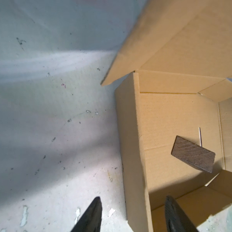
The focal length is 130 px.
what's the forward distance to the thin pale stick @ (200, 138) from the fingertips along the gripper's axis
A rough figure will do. Estimated 0.13 metres.
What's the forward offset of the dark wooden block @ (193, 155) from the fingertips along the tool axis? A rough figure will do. Approximately 0.10 metres.
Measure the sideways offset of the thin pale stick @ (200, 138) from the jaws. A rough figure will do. It's 0.12 metres right.
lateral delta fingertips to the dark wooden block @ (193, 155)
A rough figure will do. Should be 0.10 metres right.
